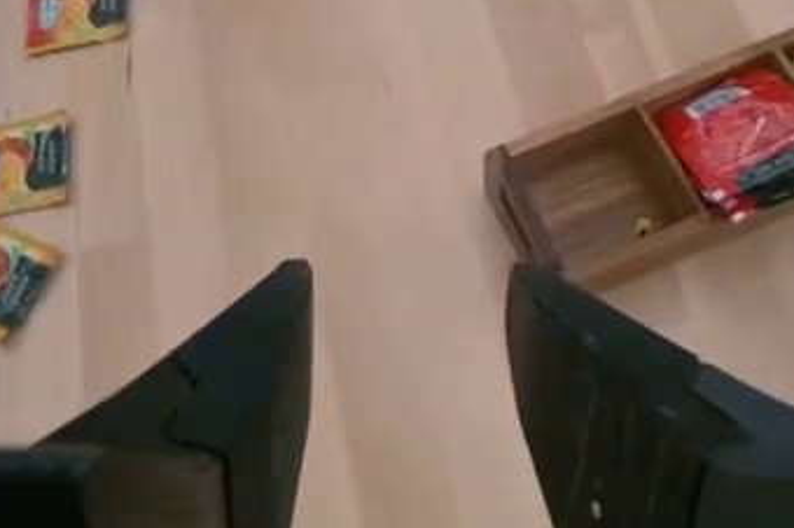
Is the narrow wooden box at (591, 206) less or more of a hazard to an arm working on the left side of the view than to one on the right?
less

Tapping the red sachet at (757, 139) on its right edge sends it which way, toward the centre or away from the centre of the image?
toward the centre

